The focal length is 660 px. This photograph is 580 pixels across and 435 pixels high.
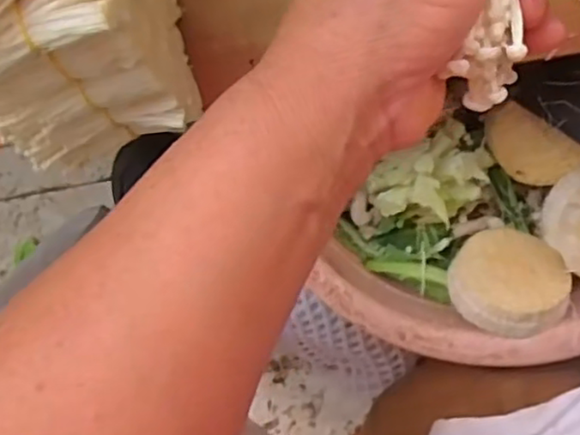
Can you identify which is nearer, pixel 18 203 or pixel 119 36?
pixel 119 36

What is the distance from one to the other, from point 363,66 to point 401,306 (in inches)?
14.13

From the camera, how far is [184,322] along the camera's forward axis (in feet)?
0.629

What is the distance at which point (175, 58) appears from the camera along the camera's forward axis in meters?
0.381

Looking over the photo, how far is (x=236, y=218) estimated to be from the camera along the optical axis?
0.644 feet

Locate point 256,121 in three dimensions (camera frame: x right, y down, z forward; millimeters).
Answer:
(-10, -29, 200)

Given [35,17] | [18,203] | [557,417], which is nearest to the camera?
[35,17]

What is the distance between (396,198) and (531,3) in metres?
0.298

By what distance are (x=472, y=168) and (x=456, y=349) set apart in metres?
0.138

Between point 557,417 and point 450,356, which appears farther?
point 450,356

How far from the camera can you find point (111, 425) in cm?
18.3

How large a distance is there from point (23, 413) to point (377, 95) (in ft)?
0.453

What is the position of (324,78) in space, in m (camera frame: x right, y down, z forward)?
(0.011, -0.043, 0.200)

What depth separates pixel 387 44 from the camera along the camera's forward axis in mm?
197

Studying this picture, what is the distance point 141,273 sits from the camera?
0.192m

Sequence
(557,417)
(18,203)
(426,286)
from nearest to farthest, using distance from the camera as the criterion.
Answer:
(557,417) → (426,286) → (18,203)

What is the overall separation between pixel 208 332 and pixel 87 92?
20.7 centimetres

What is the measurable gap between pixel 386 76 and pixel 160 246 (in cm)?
8.6

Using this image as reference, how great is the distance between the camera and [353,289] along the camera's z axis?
1.705 feet

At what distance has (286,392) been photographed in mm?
695

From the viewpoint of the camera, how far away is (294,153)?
202 mm

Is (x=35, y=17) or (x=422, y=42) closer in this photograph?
(x=422, y=42)

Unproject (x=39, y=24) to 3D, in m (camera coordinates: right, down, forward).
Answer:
(-0.114, -0.088, 0.291)
